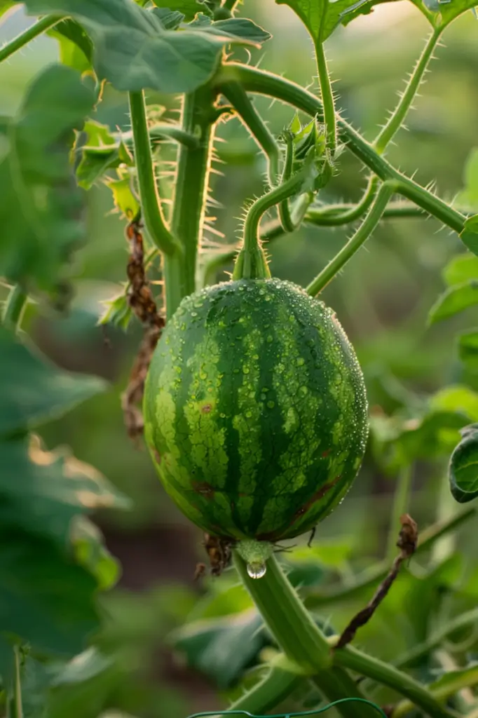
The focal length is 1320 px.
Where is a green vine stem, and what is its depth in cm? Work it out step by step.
Position in the image: (346, 133)
Endpoints: (228, 62), (462, 224)
Apparent span = √((462 − 228)² + (224 − 62)²) = 285 px
Real span ≈ 7.2 cm
Depth = focal length × real span ÷ apparent span = 1320 × 7.2 ÷ 285 = 33.3 cm
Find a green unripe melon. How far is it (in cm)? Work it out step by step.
Position in the image: (256, 411)
Endpoints: (247, 281), (264, 540)
Apparent span = √((264 − 247)² + (540 − 281)²) = 260 px
Real span ≈ 6.2 cm
Depth = focal length × real span ÷ apparent span = 1320 × 6.2 ÷ 260 = 31.5 cm
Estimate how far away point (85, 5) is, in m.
0.281
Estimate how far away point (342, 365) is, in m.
0.323
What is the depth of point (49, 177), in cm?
27.9
